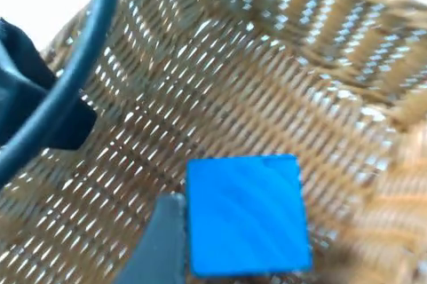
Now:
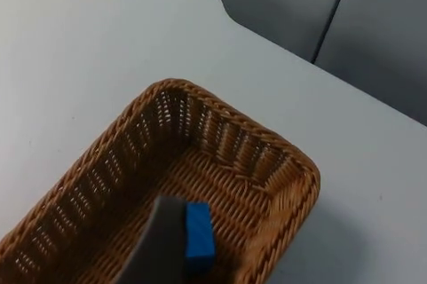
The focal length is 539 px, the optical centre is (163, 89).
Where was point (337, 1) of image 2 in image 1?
out of view
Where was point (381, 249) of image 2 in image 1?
out of view
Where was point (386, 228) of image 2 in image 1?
out of view
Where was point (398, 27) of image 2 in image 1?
out of view
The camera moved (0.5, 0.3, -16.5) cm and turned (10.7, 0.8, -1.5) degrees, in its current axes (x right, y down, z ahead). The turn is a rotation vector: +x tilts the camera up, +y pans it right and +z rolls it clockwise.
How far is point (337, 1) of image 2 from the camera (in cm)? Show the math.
In image 1: out of view, so can't triangulate
Depth ~ 65.9 cm
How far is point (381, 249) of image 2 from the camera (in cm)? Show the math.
In image 1: out of view, so can't triangulate
Depth ~ 53.8 cm
